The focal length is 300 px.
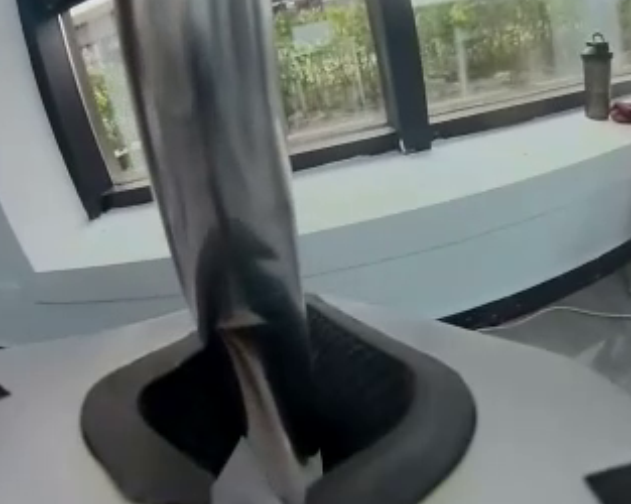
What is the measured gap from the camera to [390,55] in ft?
1.855

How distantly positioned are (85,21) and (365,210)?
3.004 ft

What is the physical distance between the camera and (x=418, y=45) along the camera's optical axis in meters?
0.552

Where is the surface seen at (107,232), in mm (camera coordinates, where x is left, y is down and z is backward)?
(508, -20, -665)

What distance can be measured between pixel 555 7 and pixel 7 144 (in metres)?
1.504

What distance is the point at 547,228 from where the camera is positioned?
0.570 m

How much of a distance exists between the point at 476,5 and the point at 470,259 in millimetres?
653

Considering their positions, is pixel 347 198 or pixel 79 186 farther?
pixel 79 186

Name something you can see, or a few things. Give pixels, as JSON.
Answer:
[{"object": "broom handle", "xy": [192, 45]}]

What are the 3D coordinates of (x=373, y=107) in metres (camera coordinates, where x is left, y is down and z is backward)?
(-0.165, -0.376, -0.745)

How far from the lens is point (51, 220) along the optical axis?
0.608m

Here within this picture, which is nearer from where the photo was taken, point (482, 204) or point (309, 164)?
point (482, 204)

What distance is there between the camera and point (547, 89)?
711mm

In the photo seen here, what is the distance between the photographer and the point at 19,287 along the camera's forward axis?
586 mm

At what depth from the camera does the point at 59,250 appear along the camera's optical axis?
0.623 m

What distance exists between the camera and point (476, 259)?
59.0 centimetres

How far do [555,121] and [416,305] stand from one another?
61.1 centimetres

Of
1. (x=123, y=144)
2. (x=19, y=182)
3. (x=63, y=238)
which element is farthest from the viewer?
(x=123, y=144)
